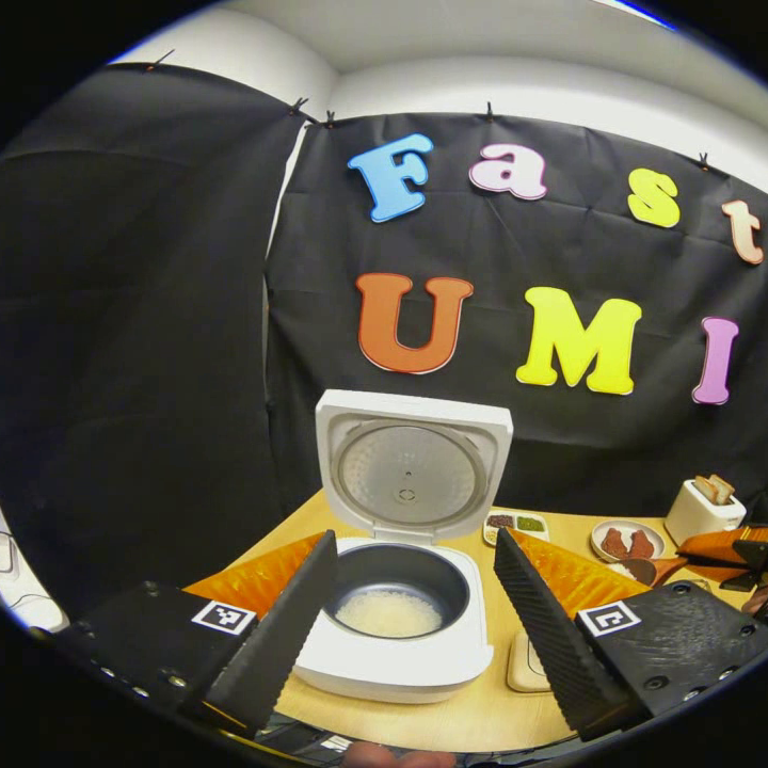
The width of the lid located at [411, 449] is 8.7 inches.
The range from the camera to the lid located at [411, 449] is 15.3 inches.
